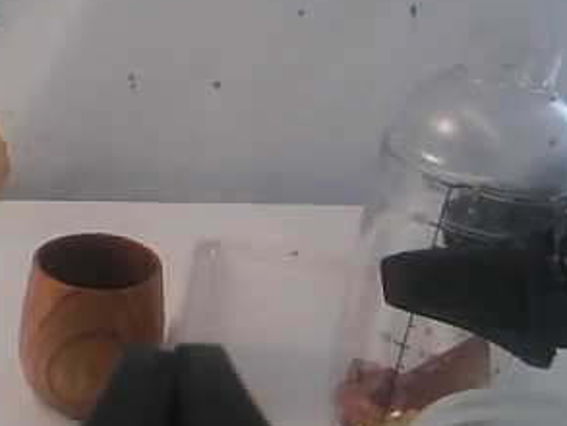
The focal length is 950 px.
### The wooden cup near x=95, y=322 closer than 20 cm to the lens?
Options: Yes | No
No

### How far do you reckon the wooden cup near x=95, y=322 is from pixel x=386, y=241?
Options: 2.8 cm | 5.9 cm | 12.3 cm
12.3 cm

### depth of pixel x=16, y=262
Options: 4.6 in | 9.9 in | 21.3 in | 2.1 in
21.3 in

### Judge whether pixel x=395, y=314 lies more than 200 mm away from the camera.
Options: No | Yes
Yes

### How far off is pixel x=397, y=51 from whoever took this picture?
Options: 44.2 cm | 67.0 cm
67.0 cm

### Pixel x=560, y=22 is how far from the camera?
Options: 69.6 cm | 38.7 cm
69.6 cm

